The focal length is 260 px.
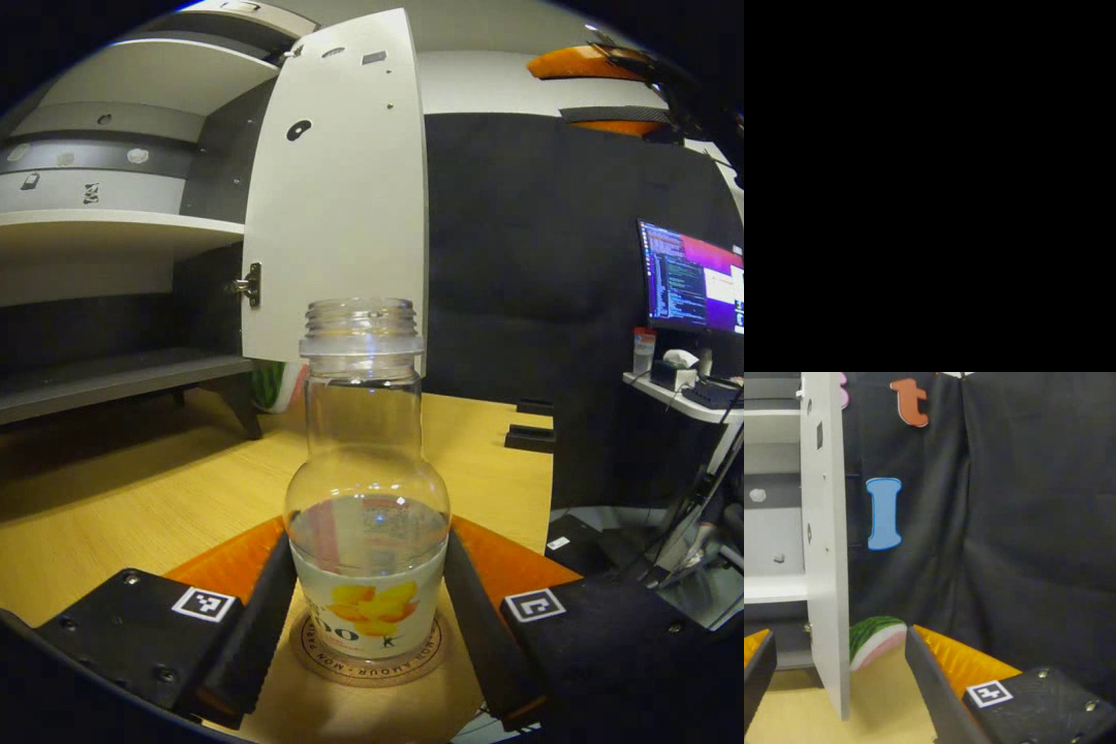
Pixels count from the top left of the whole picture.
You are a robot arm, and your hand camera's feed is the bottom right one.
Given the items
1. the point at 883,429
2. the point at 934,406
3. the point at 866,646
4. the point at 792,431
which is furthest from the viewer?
the point at 934,406

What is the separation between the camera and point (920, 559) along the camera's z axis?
1087mm

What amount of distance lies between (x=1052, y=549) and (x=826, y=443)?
0.949 meters

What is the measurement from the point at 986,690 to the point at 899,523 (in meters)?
0.962

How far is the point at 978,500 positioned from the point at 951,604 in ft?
1.886

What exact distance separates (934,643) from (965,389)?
58.14 inches

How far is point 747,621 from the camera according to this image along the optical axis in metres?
0.653

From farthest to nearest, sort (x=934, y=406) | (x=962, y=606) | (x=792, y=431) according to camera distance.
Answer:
(x=962, y=606), (x=934, y=406), (x=792, y=431)

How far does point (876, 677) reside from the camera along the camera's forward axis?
0.697 m

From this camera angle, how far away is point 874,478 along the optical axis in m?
0.896

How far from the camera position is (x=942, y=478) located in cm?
109.2

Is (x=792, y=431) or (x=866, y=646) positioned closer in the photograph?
(x=792, y=431)

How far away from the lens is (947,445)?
110.6 centimetres

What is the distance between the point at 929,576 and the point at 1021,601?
0.434m

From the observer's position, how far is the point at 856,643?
69.6cm

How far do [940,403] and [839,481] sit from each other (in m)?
1.103

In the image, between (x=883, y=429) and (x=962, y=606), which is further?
(x=962, y=606)

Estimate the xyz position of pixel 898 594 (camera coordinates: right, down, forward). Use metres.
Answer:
(-0.125, 0.172, 1.062)

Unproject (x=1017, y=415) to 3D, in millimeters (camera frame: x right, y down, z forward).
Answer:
(464, -679, 981)

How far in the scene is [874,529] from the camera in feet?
3.064

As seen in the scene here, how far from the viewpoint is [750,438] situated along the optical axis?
514 mm

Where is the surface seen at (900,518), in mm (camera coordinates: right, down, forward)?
(-114, -175, 1014)

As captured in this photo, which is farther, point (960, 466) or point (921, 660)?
point (960, 466)
